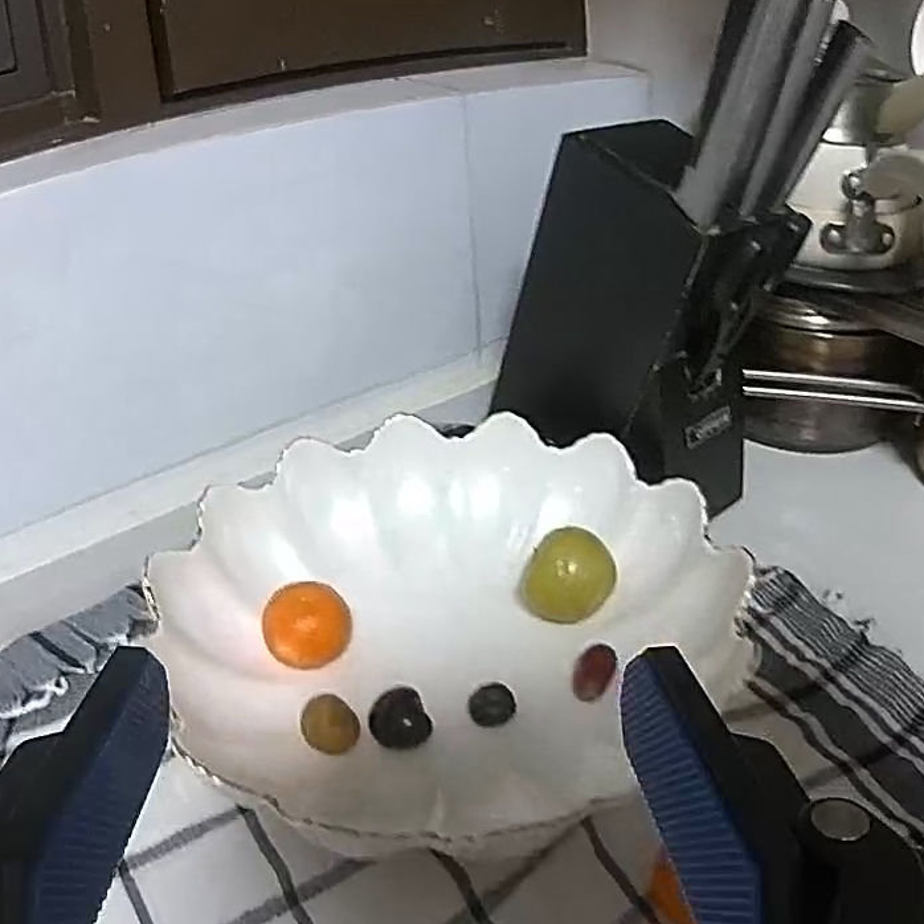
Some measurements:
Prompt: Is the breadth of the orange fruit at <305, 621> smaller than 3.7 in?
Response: yes

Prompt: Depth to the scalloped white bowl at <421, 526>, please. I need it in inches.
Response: 18.5 in

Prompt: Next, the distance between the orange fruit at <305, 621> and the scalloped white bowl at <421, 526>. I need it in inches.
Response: 4.2 in

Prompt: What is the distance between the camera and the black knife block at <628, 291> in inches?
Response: 16.0 in

